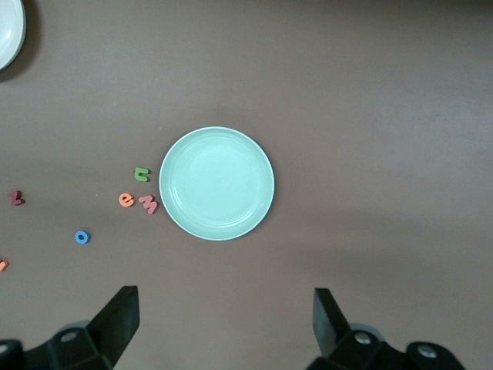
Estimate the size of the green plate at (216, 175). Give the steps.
Actual size ~ 19.7 cm
Edges: (159, 183), (273, 183)
Size in the image = 273 - 159 = 114 px
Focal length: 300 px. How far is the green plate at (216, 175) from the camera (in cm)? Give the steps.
Distance from the camera = focal length * actual size / size in the image = 300 * 19.7 / 114 = 51.8 cm
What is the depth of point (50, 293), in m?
0.59
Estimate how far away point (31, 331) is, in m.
0.61
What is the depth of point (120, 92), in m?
0.52
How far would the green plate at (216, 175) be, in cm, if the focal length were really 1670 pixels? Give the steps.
Distance from the camera = focal length * actual size / size in the image = 1670 * 19.7 / 114 = 288.6 cm
